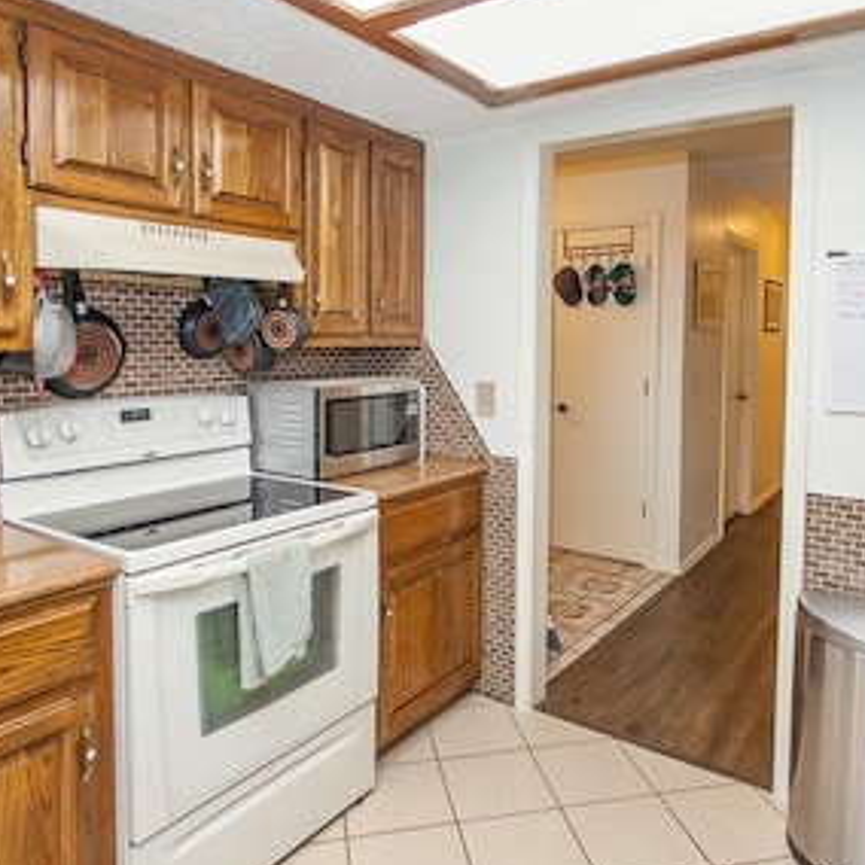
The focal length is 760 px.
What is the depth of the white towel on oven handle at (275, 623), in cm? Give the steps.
Edges: (275, 543), (275, 677)
Physical span ≈ 32.2 cm
Span in the image = 677 - 543 = 134 px
Depth = focal length * physical span / span in the image = 760 * 32.2 / 134 = 182.6 cm
